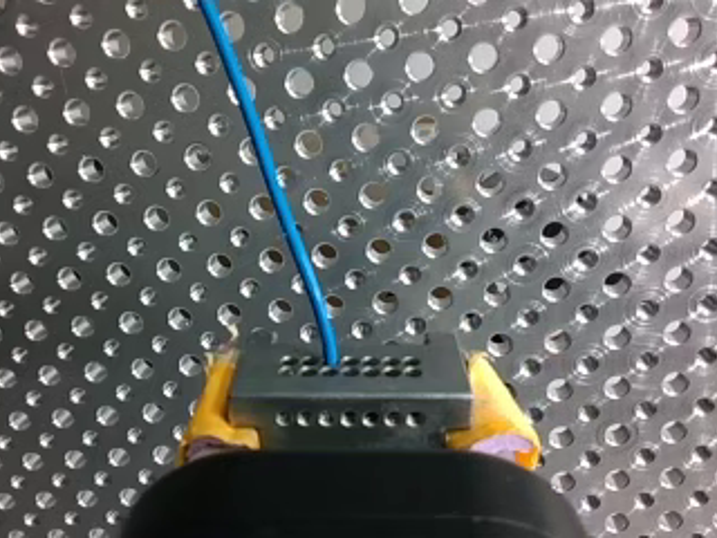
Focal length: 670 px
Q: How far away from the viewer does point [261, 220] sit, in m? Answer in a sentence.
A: The distance between the lens and point [261, 220] is 0.243 m.
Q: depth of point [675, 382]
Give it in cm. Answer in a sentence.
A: From where the picture was taken, point [675, 382] is about 24.8 cm away.
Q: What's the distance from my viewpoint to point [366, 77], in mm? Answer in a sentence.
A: Point [366, 77] appears at a camera distance of 224 mm.
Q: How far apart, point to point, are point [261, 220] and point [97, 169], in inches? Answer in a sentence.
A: The 3D distance between point [261, 220] and point [97, 169] comes to 2.5 in.
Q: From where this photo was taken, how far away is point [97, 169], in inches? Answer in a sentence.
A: Seen from the camera, point [97, 169] lies at a depth of 9.7 in.
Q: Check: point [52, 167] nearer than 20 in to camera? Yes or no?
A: yes
